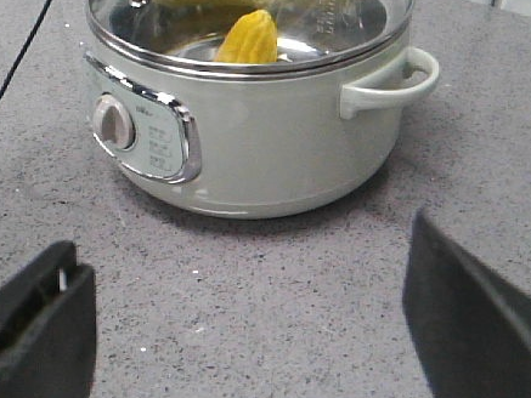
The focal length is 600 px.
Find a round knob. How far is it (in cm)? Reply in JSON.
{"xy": [112, 124], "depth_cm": 40.2}
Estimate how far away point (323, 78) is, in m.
0.356
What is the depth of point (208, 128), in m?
0.367
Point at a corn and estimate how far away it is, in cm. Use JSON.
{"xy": [250, 41], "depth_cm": 47.9}
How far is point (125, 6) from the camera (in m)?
0.463
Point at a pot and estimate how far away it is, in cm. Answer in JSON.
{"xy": [239, 141], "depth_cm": 37.0}
